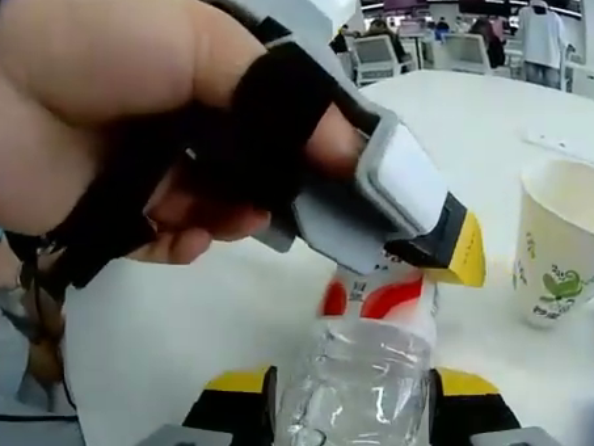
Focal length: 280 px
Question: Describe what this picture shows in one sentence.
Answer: A hand wearing a grey and black device with yellow-tipped parts reaches over a white table holding a clear plastic container and a paper cup, with people seated in the background.

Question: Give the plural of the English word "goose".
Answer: Geese

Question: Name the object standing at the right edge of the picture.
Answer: A paper cup

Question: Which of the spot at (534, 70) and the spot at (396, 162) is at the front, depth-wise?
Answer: The spot at (396, 162).

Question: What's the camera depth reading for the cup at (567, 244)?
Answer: 69 millimeters.

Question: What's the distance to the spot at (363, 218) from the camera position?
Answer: 75 millimeters.

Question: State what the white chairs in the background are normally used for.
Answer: Sitting on

